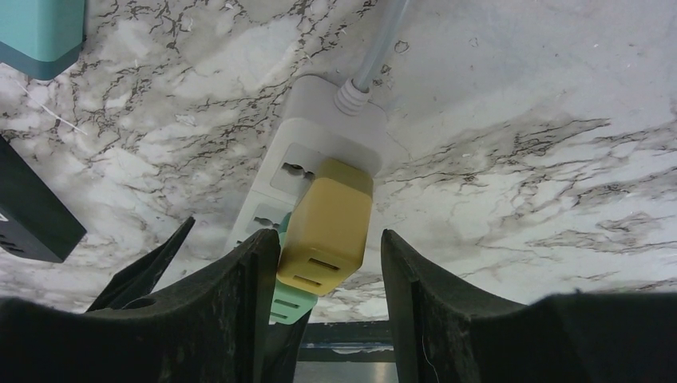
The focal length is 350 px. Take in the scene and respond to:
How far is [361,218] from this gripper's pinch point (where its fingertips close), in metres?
0.020

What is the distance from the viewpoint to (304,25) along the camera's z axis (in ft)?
0.466

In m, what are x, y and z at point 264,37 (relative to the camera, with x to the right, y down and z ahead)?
(-0.033, -0.067, 0.148)

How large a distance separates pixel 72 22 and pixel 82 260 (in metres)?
0.296

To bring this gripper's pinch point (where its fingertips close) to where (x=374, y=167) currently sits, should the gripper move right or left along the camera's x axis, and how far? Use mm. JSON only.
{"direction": "right", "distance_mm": 21}

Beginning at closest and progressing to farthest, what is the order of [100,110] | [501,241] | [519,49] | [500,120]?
[519,49] → [500,120] → [100,110] → [501,241]

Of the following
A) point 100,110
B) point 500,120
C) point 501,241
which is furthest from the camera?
point 501,241

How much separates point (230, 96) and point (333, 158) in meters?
0.065

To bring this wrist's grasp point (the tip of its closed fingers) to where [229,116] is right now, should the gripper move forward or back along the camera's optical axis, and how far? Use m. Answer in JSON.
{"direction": "forward", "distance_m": 0.034}

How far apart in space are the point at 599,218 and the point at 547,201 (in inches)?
1.41

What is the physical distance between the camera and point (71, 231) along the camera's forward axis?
28.5cm

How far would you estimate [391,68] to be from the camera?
151 millimetres

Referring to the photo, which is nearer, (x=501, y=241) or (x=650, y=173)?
(x=650, y=173)

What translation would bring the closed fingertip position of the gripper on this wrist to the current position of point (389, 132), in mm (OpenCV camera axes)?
(30, -50, 28)

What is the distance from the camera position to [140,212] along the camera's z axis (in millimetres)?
267

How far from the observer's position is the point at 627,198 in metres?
0.189

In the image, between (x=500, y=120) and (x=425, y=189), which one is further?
(x=425, y=189)

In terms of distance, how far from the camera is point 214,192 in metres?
0.236

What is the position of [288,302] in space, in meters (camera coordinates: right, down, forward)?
(-0.025, 0.052, 0.166)

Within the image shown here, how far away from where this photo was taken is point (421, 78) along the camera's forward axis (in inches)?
6.02

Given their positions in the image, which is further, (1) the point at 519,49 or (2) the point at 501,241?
(2) the point at 501,241

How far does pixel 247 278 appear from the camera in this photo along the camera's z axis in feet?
0.333

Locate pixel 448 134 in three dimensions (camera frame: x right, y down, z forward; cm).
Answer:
(5.4, -3.0, 17.3)

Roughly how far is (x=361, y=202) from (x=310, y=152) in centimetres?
3.3

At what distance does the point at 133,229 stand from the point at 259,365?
229mm

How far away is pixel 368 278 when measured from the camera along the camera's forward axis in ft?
0.976

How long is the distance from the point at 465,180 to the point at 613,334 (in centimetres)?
17.2
